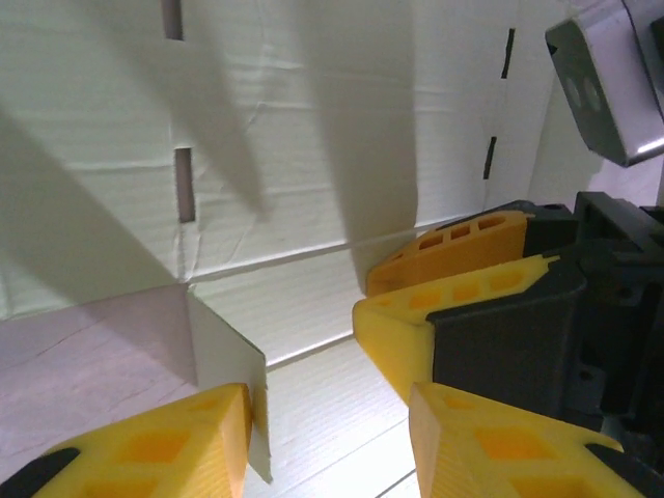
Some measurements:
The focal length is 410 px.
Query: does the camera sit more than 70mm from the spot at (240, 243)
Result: Yes
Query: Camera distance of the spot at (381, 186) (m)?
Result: 0.155m
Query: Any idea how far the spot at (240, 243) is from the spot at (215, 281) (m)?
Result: 0.014m
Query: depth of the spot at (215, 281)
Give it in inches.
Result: 4.8in
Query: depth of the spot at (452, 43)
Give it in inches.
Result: 6.2in
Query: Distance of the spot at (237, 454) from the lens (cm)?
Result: 8.0cm
